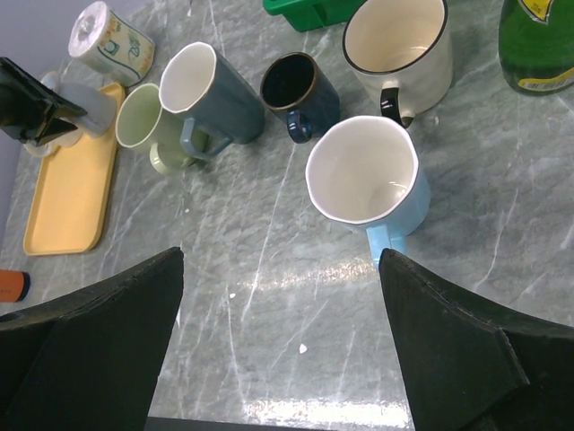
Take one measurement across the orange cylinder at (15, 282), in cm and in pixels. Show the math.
Actual size ≈ 5.2 cm
Endpoints: (15, 271), (15, 301)
Size in pixels = 301 - 271 = 30 px
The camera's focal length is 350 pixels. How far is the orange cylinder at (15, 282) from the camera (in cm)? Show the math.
Distance from the camera = focal length × actual size / size in pixels = 350 × 5.2 / 30 = 60.7 cm
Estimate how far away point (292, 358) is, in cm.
35.8
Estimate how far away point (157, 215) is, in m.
0.509
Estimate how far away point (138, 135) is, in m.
0.470
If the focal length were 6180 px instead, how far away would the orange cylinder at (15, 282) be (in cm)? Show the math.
Distance from the camera = focal length × actual size / size in pixels = 6180 × 5.2 / 30 = 1071.2 cm
